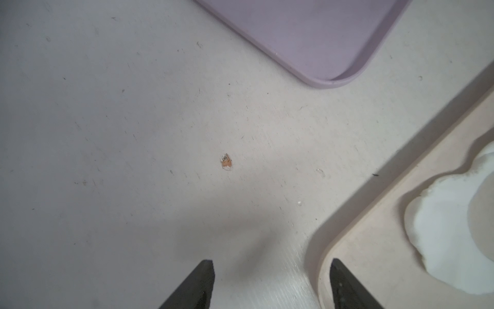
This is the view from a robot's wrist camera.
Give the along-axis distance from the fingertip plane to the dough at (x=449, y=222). Looks like 3.3 cm.
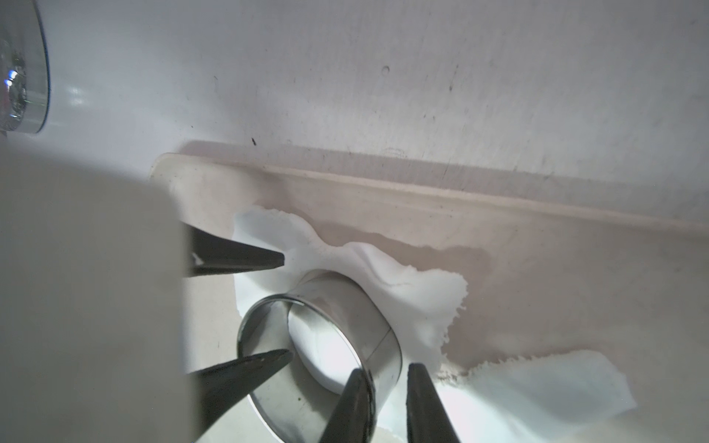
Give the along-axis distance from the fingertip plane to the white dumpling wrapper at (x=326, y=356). Looks like 2.9 cm.
